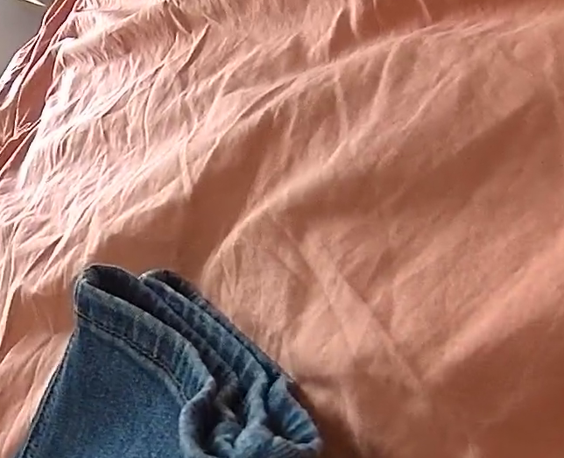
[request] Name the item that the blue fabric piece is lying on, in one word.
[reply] Sheet
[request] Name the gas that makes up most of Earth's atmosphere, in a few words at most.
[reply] Nitrogen
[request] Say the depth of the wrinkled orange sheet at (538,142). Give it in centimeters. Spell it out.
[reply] Sixteen centimetres.
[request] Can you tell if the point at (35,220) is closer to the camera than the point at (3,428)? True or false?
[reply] False.
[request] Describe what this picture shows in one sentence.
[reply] Part of a blue denim garment lies on a wrinkled, peach-orange sheet lit from one side.
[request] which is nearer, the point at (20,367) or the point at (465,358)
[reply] The point at (465,358).
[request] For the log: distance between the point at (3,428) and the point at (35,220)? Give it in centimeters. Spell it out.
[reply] Sixteen centimetres.
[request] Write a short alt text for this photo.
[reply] Blue denim on a wrinkled peach sheet
